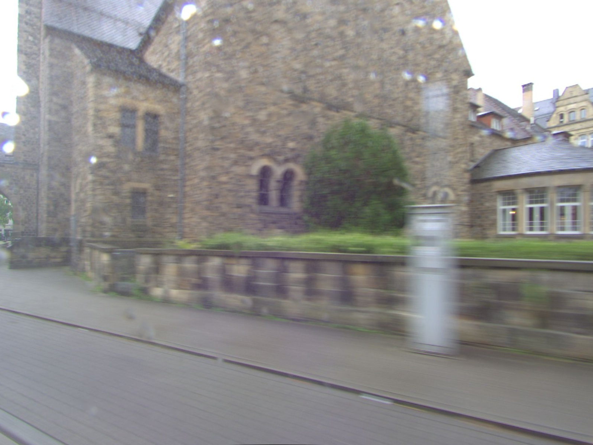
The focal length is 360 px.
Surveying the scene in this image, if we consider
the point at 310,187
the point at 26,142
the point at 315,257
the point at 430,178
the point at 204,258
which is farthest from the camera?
the point at 26,142

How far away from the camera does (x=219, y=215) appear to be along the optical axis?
12037 millimetres

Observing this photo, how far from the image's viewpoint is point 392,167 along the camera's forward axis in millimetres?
12741

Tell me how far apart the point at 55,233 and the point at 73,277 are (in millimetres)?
7205

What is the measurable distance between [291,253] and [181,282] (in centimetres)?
278

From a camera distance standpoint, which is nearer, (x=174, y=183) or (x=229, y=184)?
(x=229, y=184)

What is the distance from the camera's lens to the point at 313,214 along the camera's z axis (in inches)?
571

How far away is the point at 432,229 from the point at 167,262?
209 inches

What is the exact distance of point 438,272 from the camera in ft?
14.9

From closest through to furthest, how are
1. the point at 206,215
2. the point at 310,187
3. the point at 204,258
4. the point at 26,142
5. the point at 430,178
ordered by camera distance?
the point at 204,258
the point at 206,215
the point at 310,187
the point at 430,178
the point at 26,142

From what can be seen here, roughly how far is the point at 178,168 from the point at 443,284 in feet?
37.4

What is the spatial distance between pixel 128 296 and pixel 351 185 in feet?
25.3

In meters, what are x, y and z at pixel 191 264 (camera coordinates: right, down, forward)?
(-2.13, 0.82, 7.19)

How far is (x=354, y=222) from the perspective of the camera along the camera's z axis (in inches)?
493

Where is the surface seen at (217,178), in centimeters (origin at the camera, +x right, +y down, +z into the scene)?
(-262, -139, 1197)

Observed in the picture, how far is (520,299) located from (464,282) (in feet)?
2.03

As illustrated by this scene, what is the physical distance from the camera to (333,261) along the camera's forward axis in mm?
5758

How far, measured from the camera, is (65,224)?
16.8 metres

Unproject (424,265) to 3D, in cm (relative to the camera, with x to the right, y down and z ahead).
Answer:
(155, 50, 453)

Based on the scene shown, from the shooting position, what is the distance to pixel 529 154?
80.2ft

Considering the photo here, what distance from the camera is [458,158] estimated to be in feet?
69.1

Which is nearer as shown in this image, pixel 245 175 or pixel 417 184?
pixel 245 175

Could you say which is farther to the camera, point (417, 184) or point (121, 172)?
point (417, 184)
